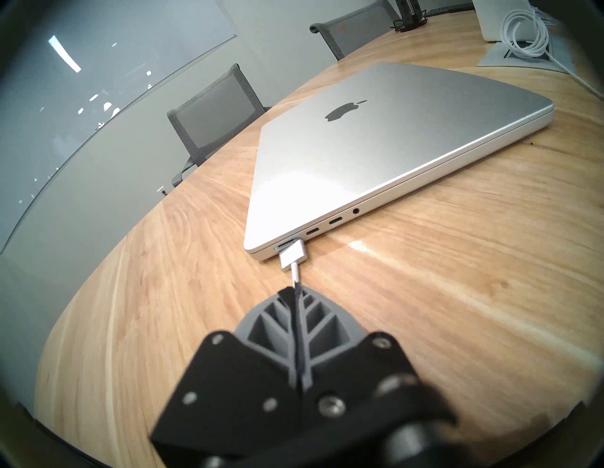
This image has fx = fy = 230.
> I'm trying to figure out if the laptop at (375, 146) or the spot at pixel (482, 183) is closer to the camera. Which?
The spot at pixel (482, 183).
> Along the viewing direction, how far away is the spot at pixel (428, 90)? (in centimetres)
18.0 cm.
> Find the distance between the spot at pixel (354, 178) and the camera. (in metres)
0.147 m.
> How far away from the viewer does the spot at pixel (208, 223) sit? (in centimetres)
25.1 cm.
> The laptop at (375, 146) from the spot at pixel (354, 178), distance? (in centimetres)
3.4 cm.
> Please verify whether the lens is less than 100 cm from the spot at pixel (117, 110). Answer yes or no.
No.
